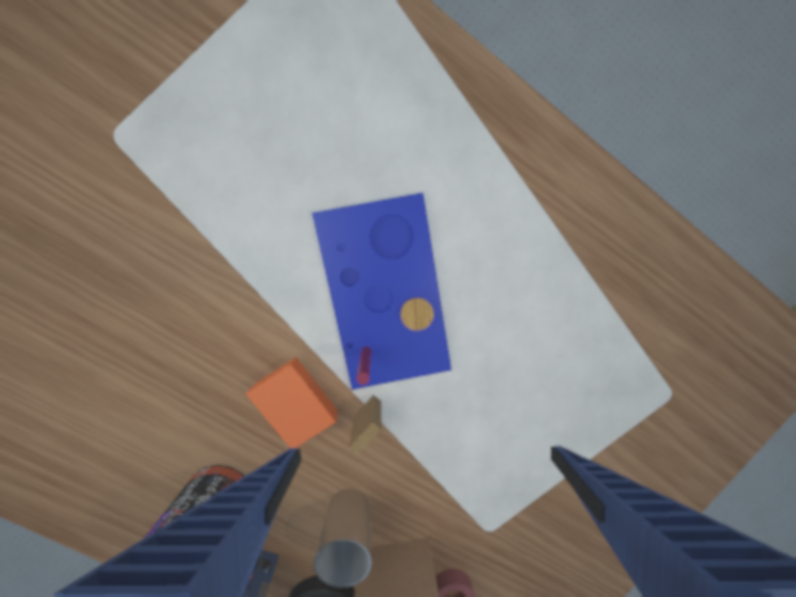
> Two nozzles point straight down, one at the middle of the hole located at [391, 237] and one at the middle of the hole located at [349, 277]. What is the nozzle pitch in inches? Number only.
2.3
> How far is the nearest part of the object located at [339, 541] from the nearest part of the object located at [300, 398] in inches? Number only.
3.3
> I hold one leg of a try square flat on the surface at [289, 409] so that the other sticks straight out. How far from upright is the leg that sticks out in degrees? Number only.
0
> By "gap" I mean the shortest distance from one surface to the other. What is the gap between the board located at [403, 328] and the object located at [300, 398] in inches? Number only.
1.2
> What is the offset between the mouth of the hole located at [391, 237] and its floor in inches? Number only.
0.3
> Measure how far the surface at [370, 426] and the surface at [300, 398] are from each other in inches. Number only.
3.2
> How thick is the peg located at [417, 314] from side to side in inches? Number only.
1.3
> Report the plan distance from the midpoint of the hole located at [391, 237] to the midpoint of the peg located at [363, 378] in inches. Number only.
4.8
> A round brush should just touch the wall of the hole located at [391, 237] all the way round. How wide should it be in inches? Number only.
1.7
